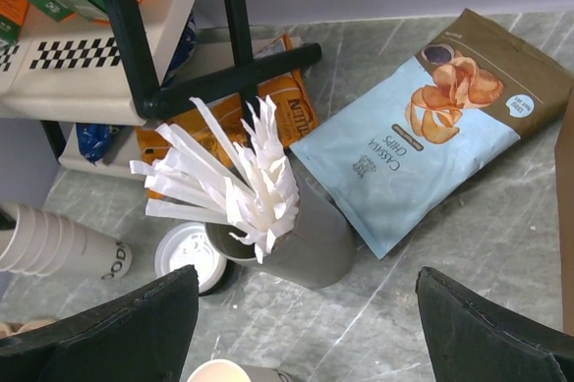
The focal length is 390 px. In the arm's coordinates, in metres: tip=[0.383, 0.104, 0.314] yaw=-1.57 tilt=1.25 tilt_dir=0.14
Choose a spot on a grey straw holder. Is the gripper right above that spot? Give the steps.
Grey straw holder: at (311, 257)
Spot straight below the gripper: (432, 331)
Gap right in the image ≈ -0.094 m
Gap up in the image ≈ 0.065 m
Image right, in the arm's axes = (cos(yaw), sin(yaw)) = (cos(-1.57), sin(-1.57)) = (0.001, -1.000)
Image up, in the arm's axes = (-sin(yaw), cos(yaw)) = (1.000, 0.001)
Move = gap right · image right + gap up · image up = -0.094 · (0.001, -1.000) + 0.065 · (1.000, 0.001) = (0.065, 0.094) m
New position = tip + move = (0.383, 0.104) + (0.065, 0.094) = (0.448, 0.198) m
Length of the move = √(0.065² + 0.094²) = 0.114 m
Lined up (within 0.02 m)? 0.114 ≥ 0.02, so no
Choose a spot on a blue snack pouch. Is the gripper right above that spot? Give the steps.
Blue snack pouch: at (479, 88)
Spot straight below the gripper: (432, 331)
Gap right in the image ≈ 0.081 m
Gap up in the image ≈ 0.252 m
Image right, in the arm's axes = (cos(yaw), sin(yaw)) = (cos(-1.57), sin(-1.57)) = (0.001, -1.000)
Image up, in the arm's axes = (-sin(yaw), cos(yaw)) = (1.000, 0.001)
Move = gap right · image right + gap up · image up = 0.081 · (0.001, -1.000) + 0.252 · (1.000, 0.001) = (0.252, -0.081) m
New position = tip + move = (0.383, 0.104) + (0.252, -0.081) = (0.635, 0.023) m
Length of the move = √(0.252² + (-0.081)²) = 0.265 m
Lined up (within 0.02 m)? 0.265 ≥ 0.02, so no
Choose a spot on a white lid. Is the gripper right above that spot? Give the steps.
White lid: at (187, 245)
Spot straight below the gripper: (432, 331)
Gap right in the image ≈ -0.300 m
Gap up in the image ≈ 0.114 m
Image right, in the arm's axes = (cos(yaw), sin(yaw)) = (cos(-1.57), sin(-1.57)) = (0.001, -1.000)
Image up, in the arm's axes = (-sin(yaw), cos(yaw)) = (1.000, 0.001)
Move = gap right · image right + gap up · image up = -0.300 · (0.001, -1.000) + 0.114 · (1.000, 0.001) = (0.114, 0.300) m
New position = tip + move = (0.383, 0.104) + (0.114, 0.300) = (0.497, 0.404) m
Length of the move = √(0.114² + 0.300²) = 0.321 m
Lined up (within 0.02 m)? 0.321 ≥ 0.02, so no
